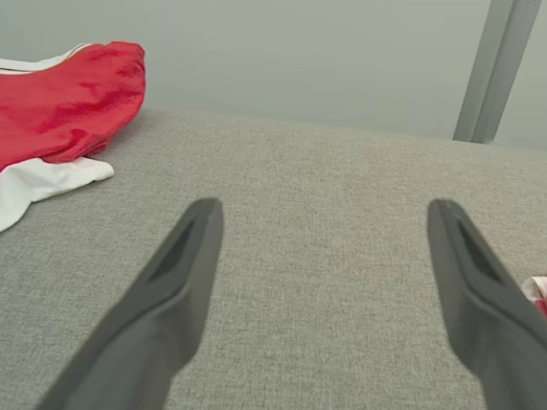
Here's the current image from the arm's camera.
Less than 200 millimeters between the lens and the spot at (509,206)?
No
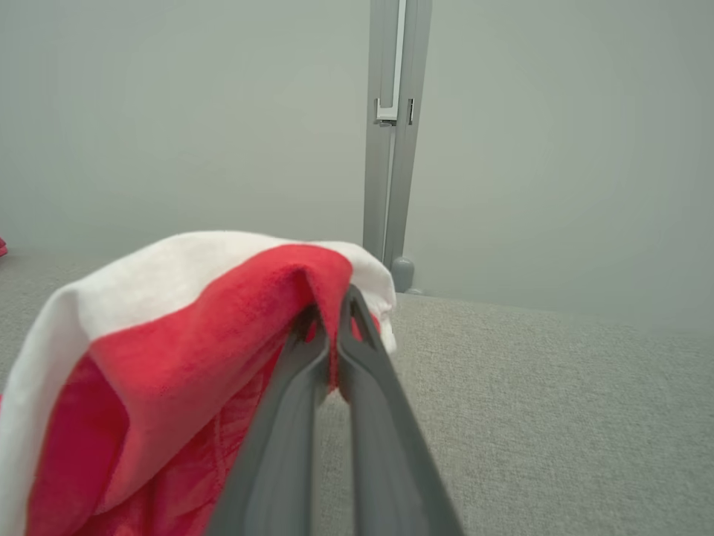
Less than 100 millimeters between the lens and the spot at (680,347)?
No
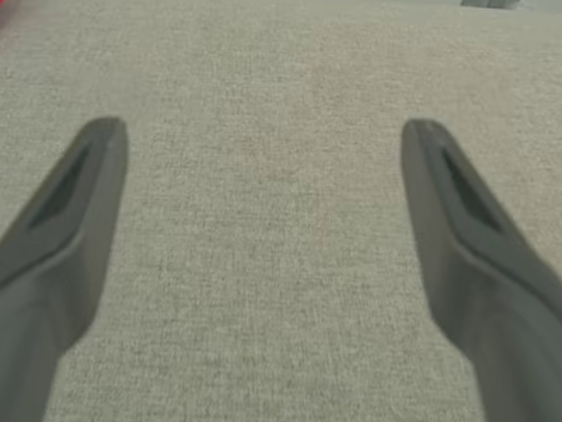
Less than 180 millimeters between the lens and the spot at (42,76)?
No
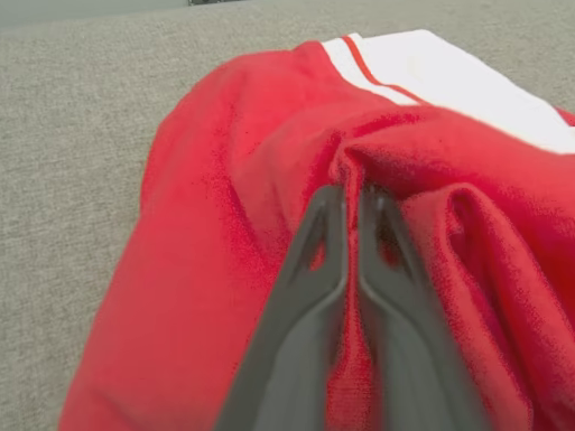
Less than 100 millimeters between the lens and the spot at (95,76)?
No
